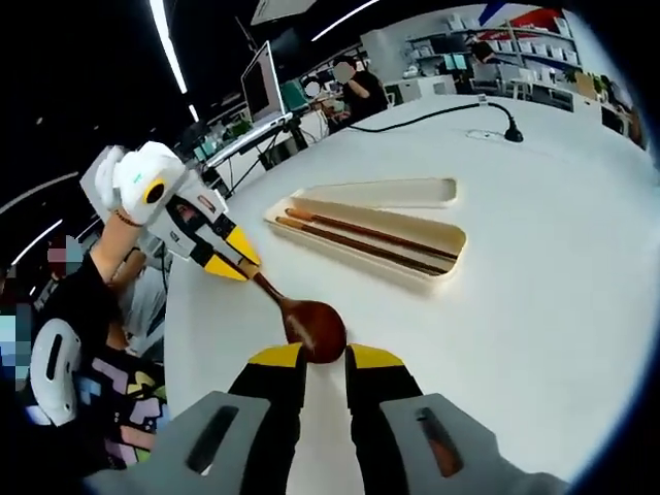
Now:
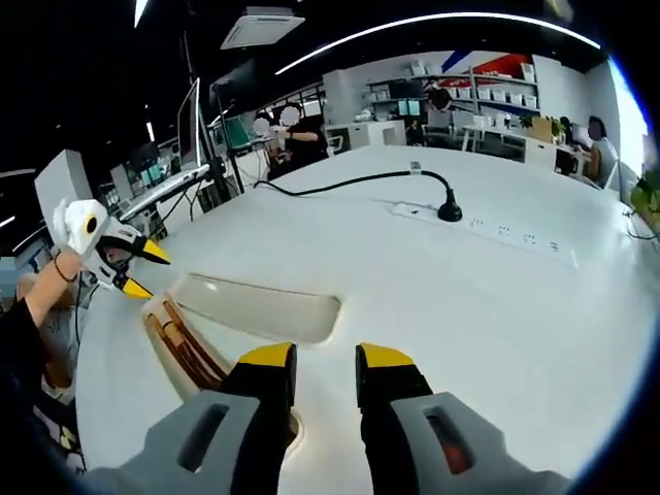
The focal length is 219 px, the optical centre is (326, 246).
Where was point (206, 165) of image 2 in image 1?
[290, 112]
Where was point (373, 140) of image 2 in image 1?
[425, 95]
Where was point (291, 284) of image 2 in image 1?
[409, 177]
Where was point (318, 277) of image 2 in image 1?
[430, 172]
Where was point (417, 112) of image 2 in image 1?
[463, 66]
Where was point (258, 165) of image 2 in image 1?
[319, 124]
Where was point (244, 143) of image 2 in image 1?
[302, 104]
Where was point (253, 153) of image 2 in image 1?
[311, 113]
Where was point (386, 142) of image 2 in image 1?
[441, 94]
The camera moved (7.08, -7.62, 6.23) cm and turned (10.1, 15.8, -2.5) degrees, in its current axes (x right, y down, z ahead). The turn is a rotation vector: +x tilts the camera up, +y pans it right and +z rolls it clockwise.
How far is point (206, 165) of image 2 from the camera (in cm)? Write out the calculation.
In image 1: (290, 112)
Lens distortion: too large to triangulate
Estimated depth ≈ 45.3 cm
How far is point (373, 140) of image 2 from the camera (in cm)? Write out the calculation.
In image 1: (425, 95)
Lens distortion: too large to triangulate
Estimated depth ≈ 282.5 cm
